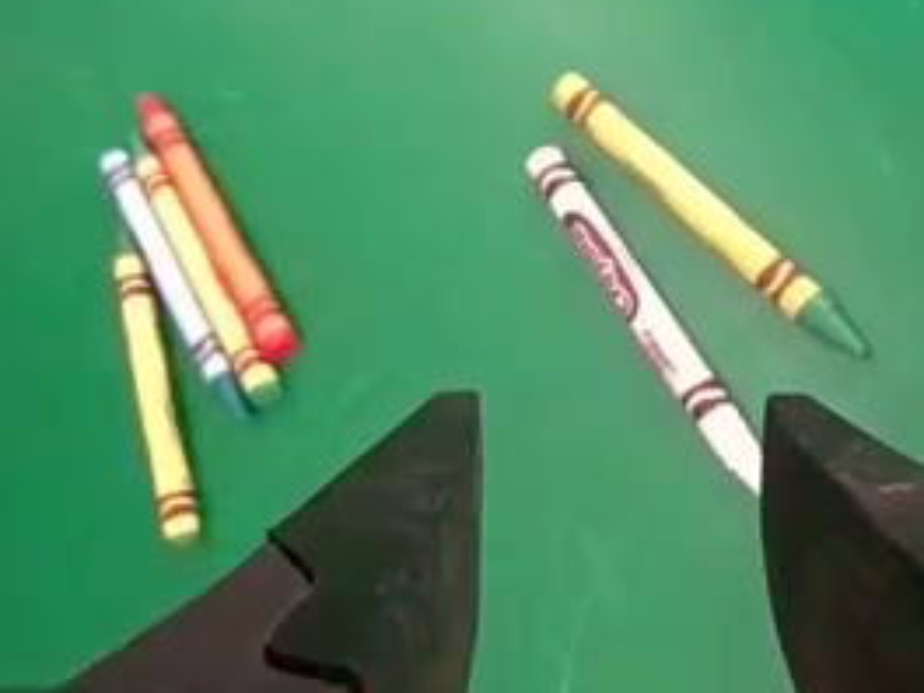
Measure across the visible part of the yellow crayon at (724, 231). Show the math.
Physical size ≈ 9.1 cm
Edge pixels: (558, 81), (862, 355)
Size in the image = √((862 − 558)² + (355 − 81)²) = 409 px
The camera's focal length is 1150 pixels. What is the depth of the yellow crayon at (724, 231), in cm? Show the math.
Depth = focal length × physical size / size in the image = 1150 × 9.1 / 409 = 25.6 cm
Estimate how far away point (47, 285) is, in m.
0.326
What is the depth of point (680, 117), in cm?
25.6
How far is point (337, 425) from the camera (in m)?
0.276
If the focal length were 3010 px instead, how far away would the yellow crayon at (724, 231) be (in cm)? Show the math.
Depth = focal length × physical size / size in the image = 3010 × 9.1 / 409 = 67.0 cm
